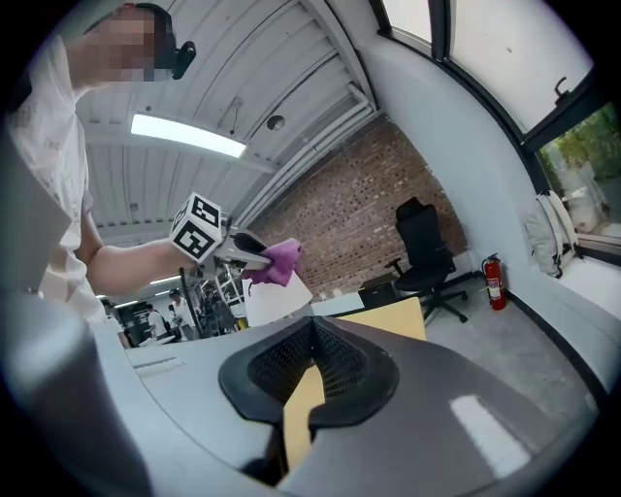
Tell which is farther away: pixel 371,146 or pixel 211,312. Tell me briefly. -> Between pixel 371,146 and pixel 211,312, the one lying at greater depth is pixel 211,312.
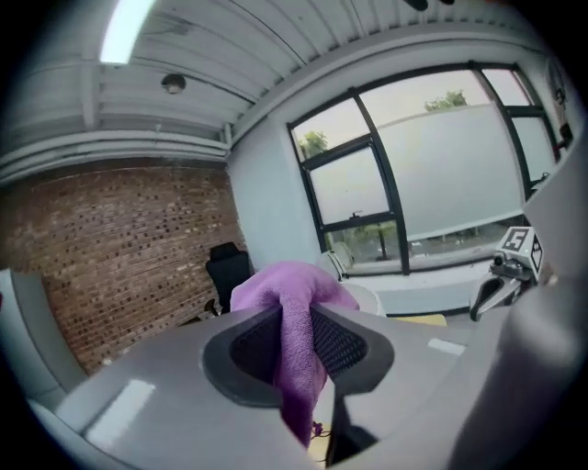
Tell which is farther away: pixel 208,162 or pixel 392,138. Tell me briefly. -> Between pixel 208,162 and pixel 392,138, the one lying at greater depth is pixel 208,162.
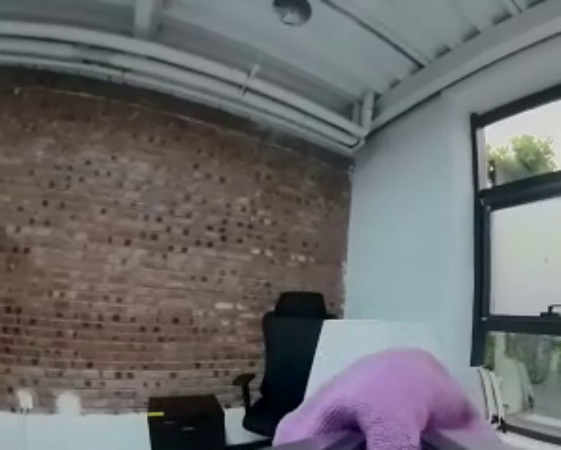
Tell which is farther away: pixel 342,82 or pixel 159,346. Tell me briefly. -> Between pixel 342,82 and pixel 159,346, the one lying at greater depth is pixel 342,82.
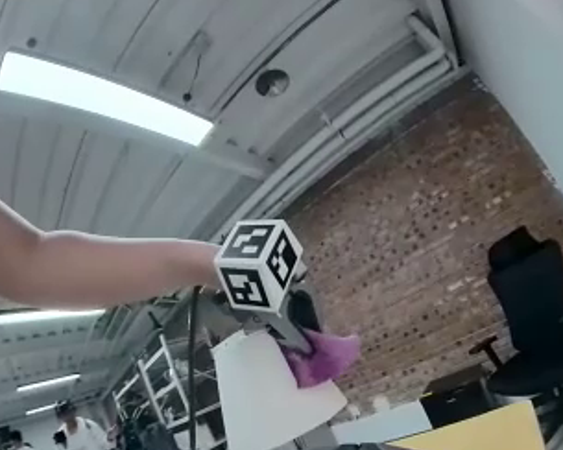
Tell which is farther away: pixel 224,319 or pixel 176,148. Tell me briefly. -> Between pixel 224,319 and pixel 176,148, the one lying at greater depth is pixel 224,319.
